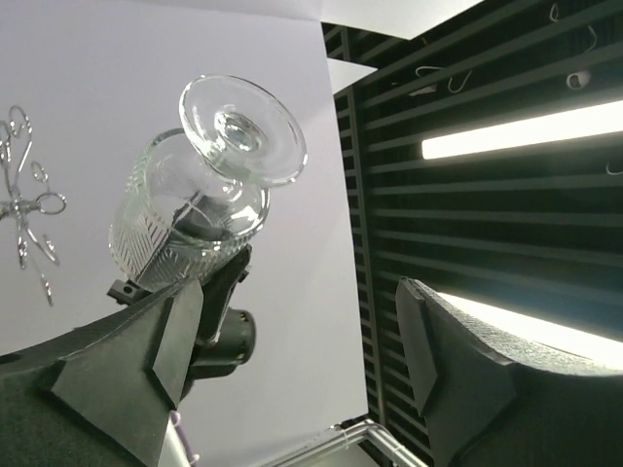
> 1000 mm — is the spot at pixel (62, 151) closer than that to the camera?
yes
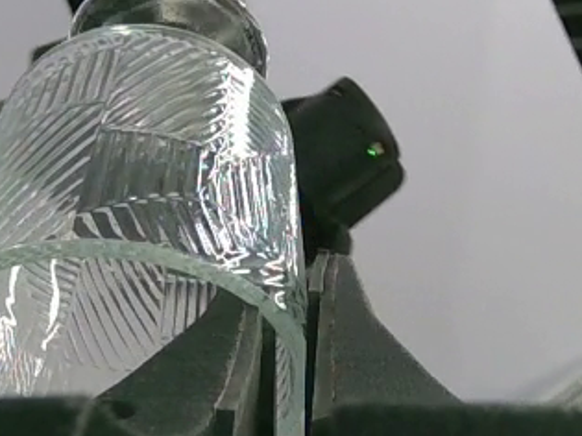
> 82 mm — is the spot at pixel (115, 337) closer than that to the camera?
no
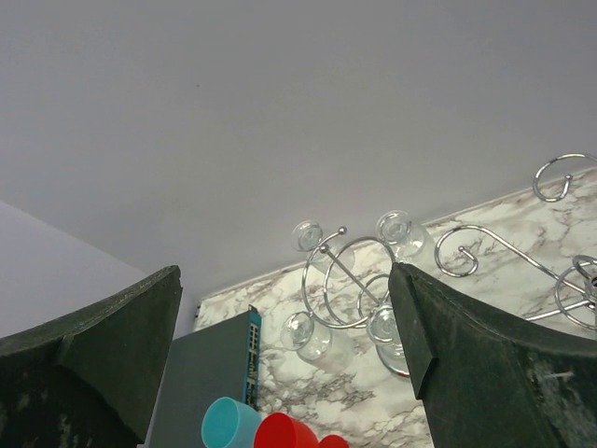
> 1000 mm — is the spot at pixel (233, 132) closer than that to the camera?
yes
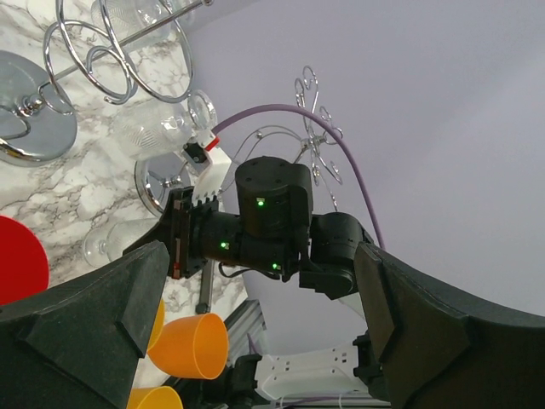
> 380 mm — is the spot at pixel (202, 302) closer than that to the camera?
no
